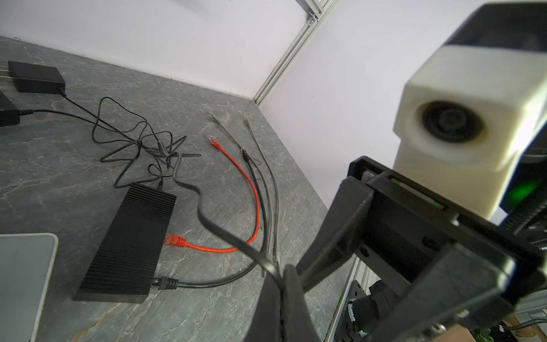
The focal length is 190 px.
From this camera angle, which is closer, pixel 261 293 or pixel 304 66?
pixel 261 293

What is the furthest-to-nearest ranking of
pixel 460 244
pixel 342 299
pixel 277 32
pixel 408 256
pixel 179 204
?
pixel 277 32
pixel 342 299
pixel 179 204
pixel 408 256
pixel 460 244

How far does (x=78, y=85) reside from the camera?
352 mm

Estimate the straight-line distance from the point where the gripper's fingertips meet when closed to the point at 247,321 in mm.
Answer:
284

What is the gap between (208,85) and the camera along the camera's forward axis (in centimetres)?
68.0

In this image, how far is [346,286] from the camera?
1.738 ft

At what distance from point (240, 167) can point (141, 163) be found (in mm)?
229

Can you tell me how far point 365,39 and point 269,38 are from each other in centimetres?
33.6

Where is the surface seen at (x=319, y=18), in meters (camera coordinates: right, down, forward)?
(0.159, -0.523, 0.718)

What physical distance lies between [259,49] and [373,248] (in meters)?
0.74

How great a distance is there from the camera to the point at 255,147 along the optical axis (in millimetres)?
635

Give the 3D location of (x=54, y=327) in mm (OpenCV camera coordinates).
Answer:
(-221, 147, 191)

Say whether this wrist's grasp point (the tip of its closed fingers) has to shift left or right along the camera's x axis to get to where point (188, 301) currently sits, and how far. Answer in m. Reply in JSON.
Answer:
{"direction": "left", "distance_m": 0.125}

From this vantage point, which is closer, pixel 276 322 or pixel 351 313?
pixel 276 322

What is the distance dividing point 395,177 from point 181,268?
309 mm

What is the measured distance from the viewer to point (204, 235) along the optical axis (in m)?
0.34

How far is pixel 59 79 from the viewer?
1.009ft

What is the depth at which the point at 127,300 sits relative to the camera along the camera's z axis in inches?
8.94

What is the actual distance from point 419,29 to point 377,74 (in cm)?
15.2

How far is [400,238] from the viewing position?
124 millimetres

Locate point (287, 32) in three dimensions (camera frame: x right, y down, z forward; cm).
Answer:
(3.9, -47.7, 72.6)

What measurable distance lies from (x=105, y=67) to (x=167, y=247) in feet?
1.30

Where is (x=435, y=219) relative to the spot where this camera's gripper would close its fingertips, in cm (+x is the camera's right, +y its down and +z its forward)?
(8.6, -2.5, 0.9)

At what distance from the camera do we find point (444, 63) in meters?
0.06

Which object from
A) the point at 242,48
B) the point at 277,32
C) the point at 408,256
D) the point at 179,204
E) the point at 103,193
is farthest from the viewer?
the point at 277,32

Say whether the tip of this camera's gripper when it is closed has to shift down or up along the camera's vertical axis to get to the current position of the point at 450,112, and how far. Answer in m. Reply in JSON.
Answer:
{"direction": "up", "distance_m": 0.070}
